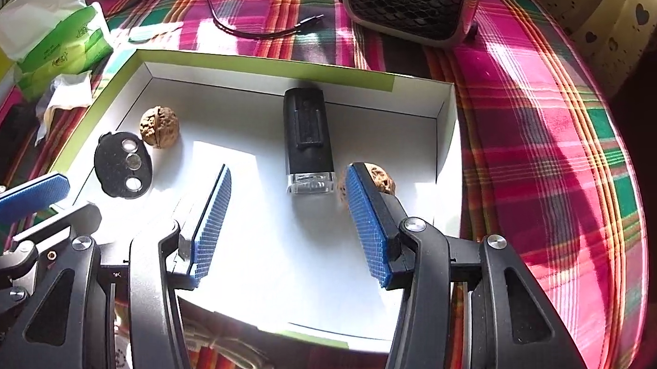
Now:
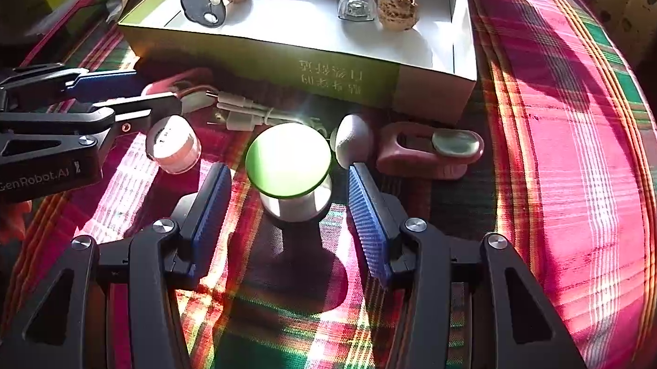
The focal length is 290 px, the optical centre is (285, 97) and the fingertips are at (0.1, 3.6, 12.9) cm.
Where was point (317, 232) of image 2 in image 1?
out of view
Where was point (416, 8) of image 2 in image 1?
[392, 183]
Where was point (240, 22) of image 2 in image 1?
[170, 186]
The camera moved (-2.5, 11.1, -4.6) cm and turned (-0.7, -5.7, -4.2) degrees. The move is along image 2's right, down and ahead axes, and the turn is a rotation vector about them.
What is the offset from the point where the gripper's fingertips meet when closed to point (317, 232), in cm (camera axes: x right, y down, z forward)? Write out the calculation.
Match in image 1: out of view, so can't triangulate
Depth by eye ≈ 11.5 cm
Right of the camera ≈ 1.4 cm
Down from the camera ≈ 5.9 cm
Offset = (right, down, depth) - fingertips = (1.4, 5.9, 11.5) - (0.1, 3.6, 12.9) = (1.3, 2.3, -1.4) cm
Between the fingers? maybe
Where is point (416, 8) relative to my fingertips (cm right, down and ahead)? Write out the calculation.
Match in image 1: (392, 183)
Lens distortion: too large to triangulate
Depth by eye ≈ 17.3 cm
Right of the camera ≈ 8.7 cm
Down from the camera ≈ -5.9 cm
Offset = (right, down, depth) - fingertips = (8.7, -5.9, 17.3) - (0.1, 3.6, 12.9) = (8.6, -9.5, 4.4) cm
Between the fingers? no
